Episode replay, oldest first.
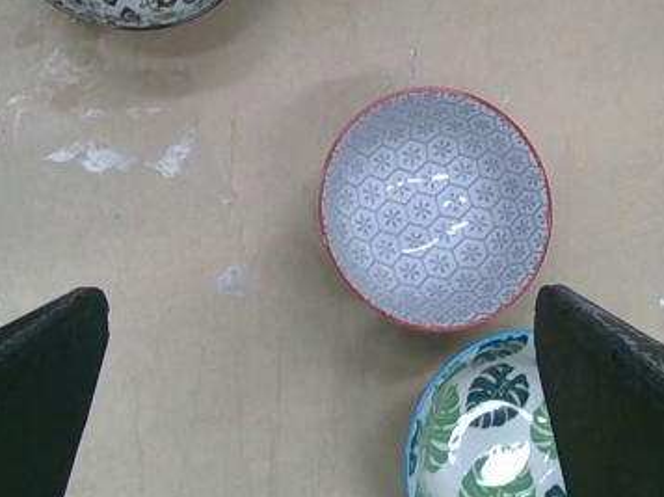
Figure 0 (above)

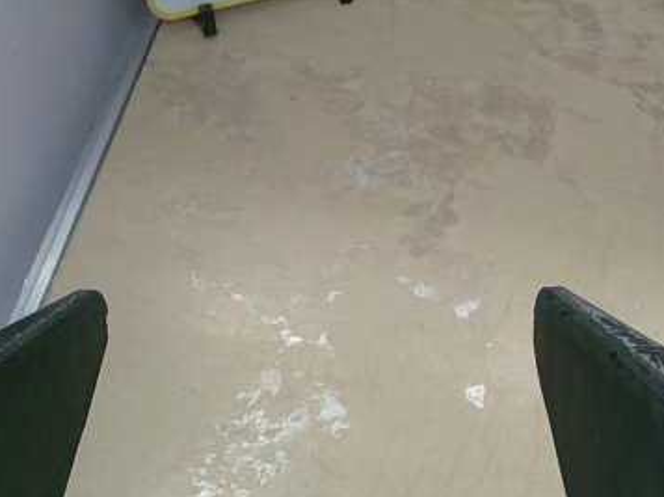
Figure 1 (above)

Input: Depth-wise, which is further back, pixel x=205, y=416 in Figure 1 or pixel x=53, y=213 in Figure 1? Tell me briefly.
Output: Pixel x=53, y=213 in Figure 1, I'd say.
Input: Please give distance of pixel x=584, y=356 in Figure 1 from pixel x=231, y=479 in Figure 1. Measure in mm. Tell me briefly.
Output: approx 444 millimetres
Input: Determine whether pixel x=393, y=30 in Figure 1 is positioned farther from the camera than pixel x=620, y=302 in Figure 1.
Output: yes
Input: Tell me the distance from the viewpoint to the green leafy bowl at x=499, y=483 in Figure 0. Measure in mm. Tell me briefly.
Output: Estimated at 387 millimetres.
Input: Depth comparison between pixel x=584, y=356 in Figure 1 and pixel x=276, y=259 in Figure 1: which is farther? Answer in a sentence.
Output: That would be pixel x=276, y=259 in Figure 1.
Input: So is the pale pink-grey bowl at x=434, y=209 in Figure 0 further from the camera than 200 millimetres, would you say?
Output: yes
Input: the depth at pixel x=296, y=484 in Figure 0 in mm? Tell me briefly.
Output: Roughly 377 millimetres.
